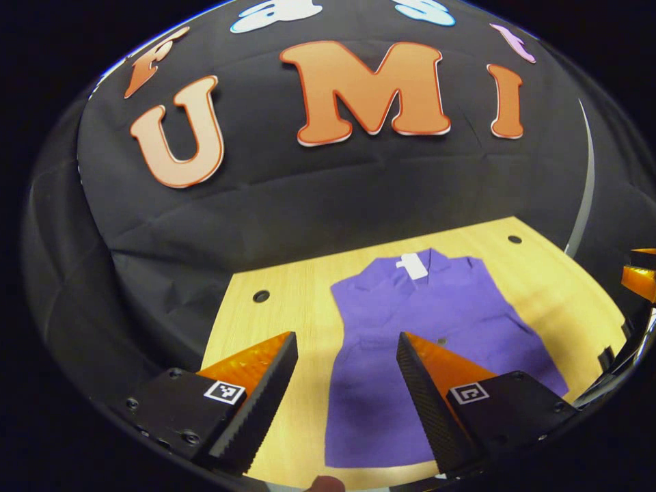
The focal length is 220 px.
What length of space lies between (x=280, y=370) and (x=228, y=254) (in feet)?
2.119

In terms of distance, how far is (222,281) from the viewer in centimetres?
75.7

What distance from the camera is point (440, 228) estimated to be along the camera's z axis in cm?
68.7

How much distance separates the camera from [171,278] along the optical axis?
2.259ft

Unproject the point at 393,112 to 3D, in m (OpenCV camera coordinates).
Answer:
(0.140, -0.347, 0.393)

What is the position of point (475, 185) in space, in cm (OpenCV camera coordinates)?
(45.7, -22.2, 55.0)

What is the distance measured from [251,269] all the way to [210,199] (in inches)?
12.80

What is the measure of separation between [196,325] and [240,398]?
0.915 metres

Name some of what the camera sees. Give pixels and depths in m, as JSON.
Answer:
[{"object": "table", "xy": [277, 321], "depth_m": 0.535}]

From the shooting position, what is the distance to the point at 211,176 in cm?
48.0

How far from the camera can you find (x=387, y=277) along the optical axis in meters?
0.586

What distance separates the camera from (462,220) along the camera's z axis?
66.6 centimetres

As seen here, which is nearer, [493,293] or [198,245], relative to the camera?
[493,293]

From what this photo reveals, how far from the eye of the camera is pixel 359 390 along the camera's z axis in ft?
1.051

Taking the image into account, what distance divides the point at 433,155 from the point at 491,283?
42.0 centimetres

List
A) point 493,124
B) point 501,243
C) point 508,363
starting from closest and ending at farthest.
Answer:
point 508,363 → point 493,124 → point 501,243

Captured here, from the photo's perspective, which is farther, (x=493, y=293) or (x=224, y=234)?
(x=224, y=234)

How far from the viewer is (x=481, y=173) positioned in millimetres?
509
